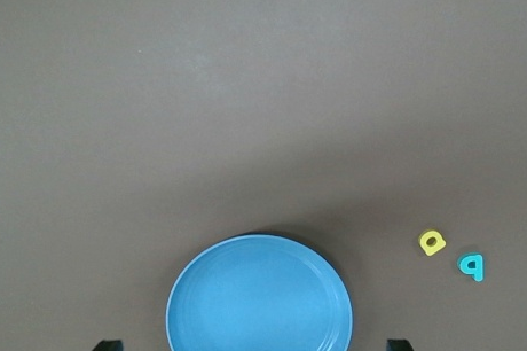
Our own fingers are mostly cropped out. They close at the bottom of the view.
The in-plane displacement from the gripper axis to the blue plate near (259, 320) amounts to 1.8cm left and 11.9cm down.
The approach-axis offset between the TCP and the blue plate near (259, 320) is 31.5cm.
